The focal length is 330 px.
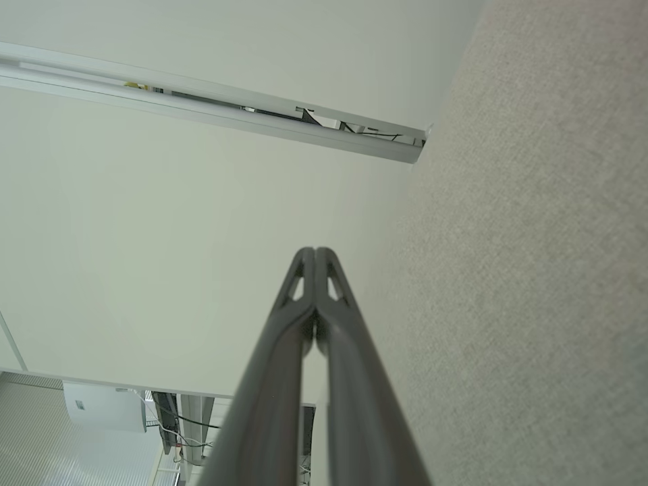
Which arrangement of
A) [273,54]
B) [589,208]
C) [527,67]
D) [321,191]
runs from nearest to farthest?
[589,208], [527,67], [273,54], [321,191]

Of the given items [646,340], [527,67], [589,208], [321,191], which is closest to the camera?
[646,340]

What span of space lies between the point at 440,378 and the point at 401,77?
0.537 m

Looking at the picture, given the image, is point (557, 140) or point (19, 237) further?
point (19, 237)

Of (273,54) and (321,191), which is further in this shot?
(321,191)

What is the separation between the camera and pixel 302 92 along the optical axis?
61.9cm

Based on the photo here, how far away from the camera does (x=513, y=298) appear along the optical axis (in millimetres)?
186

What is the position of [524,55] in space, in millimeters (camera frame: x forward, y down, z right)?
(210, -122, 130)

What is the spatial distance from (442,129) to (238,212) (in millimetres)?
538

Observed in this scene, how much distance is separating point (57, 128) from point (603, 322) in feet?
2.917

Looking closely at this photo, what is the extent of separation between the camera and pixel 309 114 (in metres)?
0.656

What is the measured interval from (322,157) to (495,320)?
55.3cm

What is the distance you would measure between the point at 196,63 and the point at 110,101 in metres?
0.193

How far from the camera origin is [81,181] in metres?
0.722

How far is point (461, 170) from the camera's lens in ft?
0.871

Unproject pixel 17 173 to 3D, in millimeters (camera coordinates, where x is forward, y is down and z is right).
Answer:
(710, -158, -692)

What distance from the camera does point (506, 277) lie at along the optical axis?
0.194 metres

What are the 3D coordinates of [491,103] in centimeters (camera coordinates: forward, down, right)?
(24.1, -10.2, 12.2)

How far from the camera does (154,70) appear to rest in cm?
60.1

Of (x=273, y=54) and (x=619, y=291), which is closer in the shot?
(x=619, y=291)

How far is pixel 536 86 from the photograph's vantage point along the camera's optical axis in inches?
7.66

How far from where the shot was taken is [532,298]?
0.568ft

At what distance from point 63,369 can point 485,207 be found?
4.640 ft
